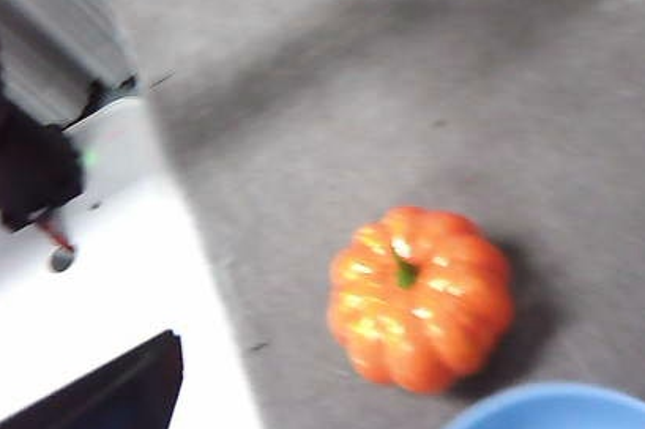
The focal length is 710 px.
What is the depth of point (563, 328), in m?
0.33
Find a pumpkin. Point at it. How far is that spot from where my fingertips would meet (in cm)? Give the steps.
Where the fingertips would meet: pixel (433, 349), depth ≈ 12.3 cm
Pumpkin: pixel (420, 311), depth ≈ 30.0 cm
Forward = object depth - fingertip depth = 30.0 - 12.3 = 17.7 cm
Right of the fingertips ≈ -0.4 cm
Down from the fingertips ≈ 2.6 cm
Distance = √(forward² + right² + down²) = √(17.7² + (-0.4)² + 2.6²) = 17.9 cm
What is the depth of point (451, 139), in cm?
40.0
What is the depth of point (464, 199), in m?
0.38
